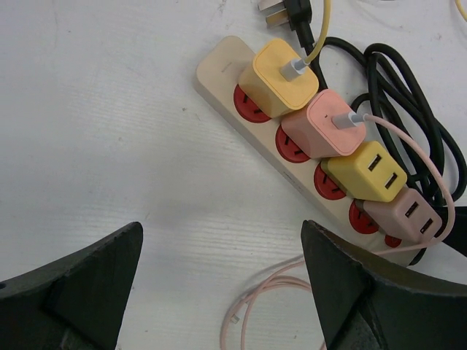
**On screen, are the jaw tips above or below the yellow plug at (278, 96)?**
In the picture, the jaw tips are below the yellow plug at (278, 96).

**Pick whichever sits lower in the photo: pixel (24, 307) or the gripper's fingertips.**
In the photo, pixel (24, 307) appears lower than the gripper's fingertips.

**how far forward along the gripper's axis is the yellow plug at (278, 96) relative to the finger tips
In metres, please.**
For the fingertips to be even with the yellow plug at (278, 96), the arm must advance 0.070 metres.

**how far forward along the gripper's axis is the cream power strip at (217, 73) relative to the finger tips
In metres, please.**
For the fingertips to be even with the cream power strip at (217, 73), the arm must advance 0.116 metres.

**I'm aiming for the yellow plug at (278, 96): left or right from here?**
In this image, the yellow plug at (278, 96) sits on the gripper's right.

